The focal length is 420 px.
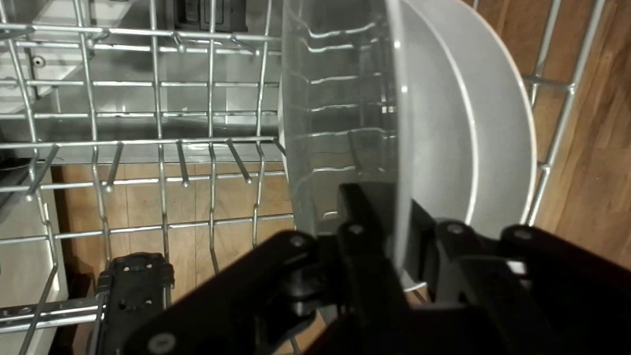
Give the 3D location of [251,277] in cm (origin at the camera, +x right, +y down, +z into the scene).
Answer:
(-1.6, 2.5, 10.3)

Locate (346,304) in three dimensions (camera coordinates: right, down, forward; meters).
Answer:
(0.008, 0.032, 0.105)

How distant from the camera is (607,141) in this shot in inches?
52.04

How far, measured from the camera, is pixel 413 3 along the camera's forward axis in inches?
9.62

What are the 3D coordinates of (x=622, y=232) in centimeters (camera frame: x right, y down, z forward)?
(106.6, 19.2, 149.8)

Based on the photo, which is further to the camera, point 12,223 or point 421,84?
point 12,223

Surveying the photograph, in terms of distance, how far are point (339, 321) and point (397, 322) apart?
0.62 inches

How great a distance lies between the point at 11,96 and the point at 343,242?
0.32 meters

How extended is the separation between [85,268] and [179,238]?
23.2 centimetres

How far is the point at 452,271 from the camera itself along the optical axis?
10.5 centimetres

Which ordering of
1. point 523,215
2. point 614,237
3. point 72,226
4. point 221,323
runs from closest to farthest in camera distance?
point 221,323 → point 523,215 → point 72,226 → point 614,237

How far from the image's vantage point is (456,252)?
11.6 centimetres

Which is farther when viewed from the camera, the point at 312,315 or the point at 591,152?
the point at 591,152

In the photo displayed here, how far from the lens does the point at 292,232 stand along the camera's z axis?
0.400ft

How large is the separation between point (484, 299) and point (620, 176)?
161.4 centimetres

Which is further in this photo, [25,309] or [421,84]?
[25,309]

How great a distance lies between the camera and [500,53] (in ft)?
0.69

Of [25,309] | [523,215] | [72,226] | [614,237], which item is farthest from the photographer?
[614,237]

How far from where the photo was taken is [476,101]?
22.3cm

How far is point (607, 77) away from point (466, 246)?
4.585 ft

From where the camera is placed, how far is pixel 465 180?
0.21 m

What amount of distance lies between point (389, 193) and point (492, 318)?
58 mm

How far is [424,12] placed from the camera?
23.9 cm
